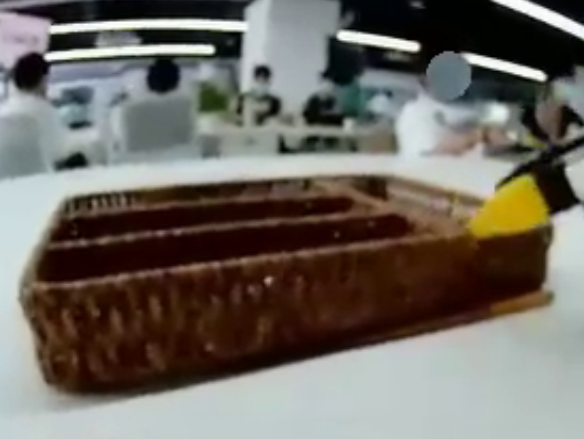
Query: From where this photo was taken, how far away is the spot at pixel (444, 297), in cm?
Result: I'd estimate 25.4 centimeters.
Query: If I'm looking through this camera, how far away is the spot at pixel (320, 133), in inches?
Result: It's 122.0 inches away.
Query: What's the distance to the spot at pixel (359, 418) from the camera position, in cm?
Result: Somewhere near 16.8 centimeters.
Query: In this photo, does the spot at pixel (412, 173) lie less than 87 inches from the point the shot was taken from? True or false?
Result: true
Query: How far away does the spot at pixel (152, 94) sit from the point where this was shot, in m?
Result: Close to 2.261 meters.
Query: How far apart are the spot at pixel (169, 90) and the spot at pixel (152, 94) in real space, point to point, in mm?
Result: Approximately 96 millimeters.
